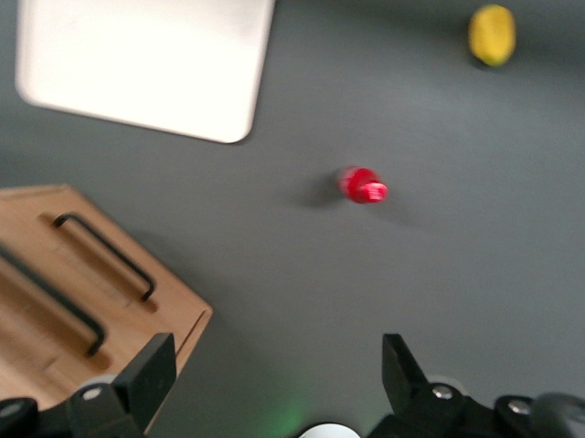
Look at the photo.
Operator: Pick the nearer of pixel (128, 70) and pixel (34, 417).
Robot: Pixel (34, 417).
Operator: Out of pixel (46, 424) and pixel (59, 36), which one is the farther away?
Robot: Pixel (59, 36).
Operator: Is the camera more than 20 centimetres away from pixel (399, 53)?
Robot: Yes.
